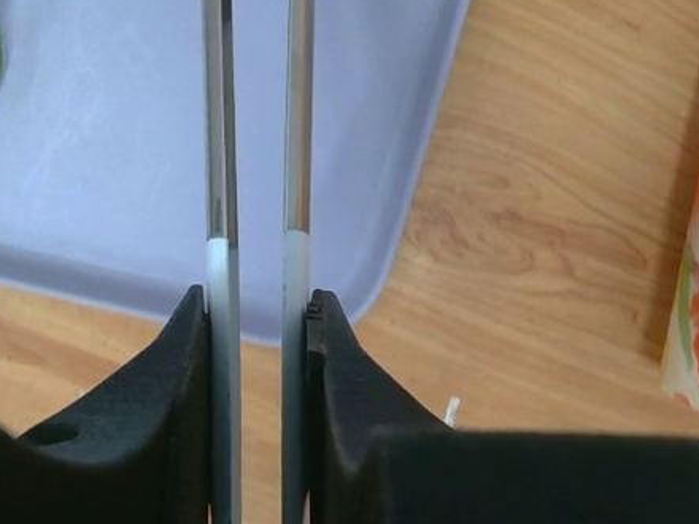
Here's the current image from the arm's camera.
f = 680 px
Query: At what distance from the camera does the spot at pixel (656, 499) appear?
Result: 3.4 cm
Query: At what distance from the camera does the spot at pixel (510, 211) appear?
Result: 22.6 cm
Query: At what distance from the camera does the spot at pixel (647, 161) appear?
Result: 22.2 cm
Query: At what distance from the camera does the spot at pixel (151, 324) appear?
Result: 23.5 cm
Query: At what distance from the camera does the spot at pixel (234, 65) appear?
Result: 20.5 cm
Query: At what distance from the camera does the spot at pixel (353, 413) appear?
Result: 8.3 cm
